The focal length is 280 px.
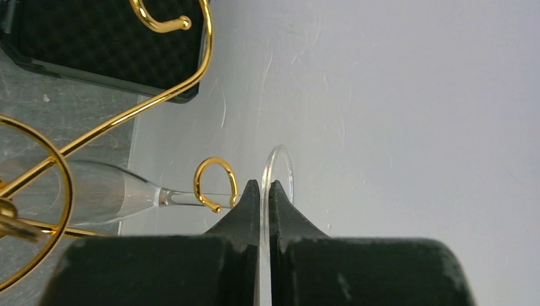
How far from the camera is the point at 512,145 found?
1.109 feet

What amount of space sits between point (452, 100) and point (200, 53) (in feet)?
1.158

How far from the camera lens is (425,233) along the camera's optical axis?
0.359 meters

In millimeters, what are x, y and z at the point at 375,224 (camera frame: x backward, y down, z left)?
(-384, 99, -149)

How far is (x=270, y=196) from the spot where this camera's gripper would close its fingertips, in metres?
0.033

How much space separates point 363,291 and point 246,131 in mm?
454

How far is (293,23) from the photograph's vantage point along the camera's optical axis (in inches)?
18.56

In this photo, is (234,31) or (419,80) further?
(234,31)

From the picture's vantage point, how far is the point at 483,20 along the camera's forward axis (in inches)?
14.48

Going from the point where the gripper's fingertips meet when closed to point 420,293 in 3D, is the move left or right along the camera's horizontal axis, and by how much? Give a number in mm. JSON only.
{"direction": "right", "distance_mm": 18}

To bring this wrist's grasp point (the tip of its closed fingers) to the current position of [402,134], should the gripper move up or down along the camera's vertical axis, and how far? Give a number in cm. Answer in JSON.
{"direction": "up", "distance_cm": 4.4}

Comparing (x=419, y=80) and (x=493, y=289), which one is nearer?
(x=493, y=289)

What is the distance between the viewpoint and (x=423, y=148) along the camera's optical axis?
0.374m

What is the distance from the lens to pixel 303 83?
17.77 inches

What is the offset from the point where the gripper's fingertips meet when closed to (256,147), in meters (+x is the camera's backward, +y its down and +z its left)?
(-0.317, -0.027, 0.019)

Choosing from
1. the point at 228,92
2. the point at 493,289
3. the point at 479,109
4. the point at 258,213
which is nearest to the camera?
the point at 258,213

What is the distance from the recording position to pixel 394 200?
378mm

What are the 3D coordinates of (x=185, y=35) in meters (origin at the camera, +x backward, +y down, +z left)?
(-0.391, -0.169, 0.118)

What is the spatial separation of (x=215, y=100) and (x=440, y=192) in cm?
38.7

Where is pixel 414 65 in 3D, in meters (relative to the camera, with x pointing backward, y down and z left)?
(-0.392, -0.127, -0.209)

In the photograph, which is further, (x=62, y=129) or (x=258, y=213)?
(x=62, y=129)

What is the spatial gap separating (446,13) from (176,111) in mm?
473

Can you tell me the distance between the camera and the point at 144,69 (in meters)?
0.368

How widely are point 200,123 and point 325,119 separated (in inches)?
9.12

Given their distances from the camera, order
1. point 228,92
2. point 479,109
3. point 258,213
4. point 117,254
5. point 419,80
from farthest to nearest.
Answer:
point 228,92 → point 419,80 → point 479,109 → point 258,213 → point 117,254

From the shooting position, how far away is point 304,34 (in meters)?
0.462

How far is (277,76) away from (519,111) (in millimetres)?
334
